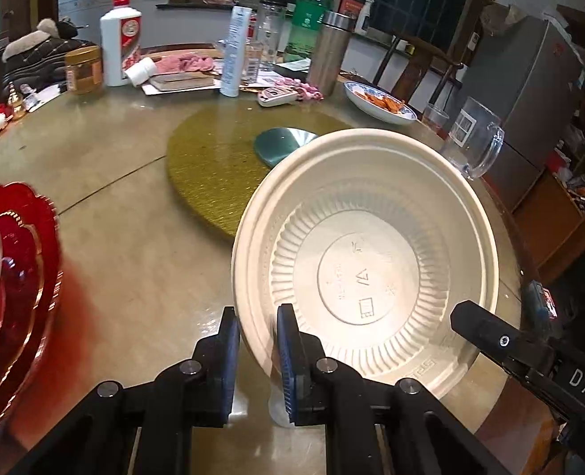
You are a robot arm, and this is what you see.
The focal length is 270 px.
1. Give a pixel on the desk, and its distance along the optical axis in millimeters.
(146, 240), 227 mm
